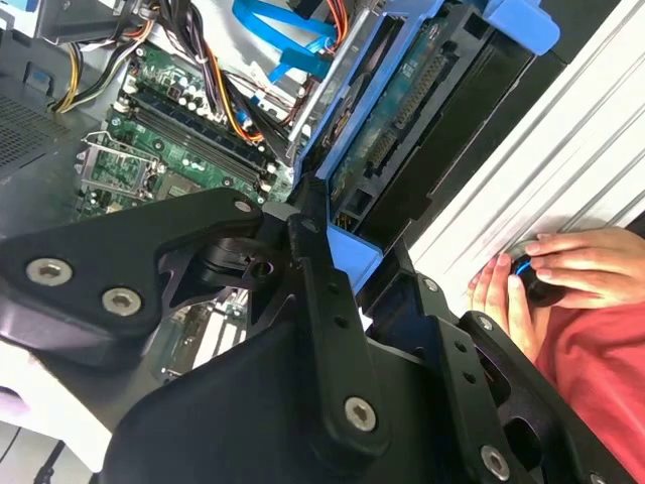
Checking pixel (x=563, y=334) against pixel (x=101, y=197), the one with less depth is pixel (x=101, y=197).
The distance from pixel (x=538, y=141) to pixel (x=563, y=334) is 43.2 centimetres.
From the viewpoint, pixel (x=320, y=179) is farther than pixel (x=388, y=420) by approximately 8.9 centimetres.
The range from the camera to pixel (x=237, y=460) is 5.6 centimetres.
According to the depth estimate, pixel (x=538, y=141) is 40.8 centimetres from the camera.
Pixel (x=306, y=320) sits 7.8 centimetres from the camera.
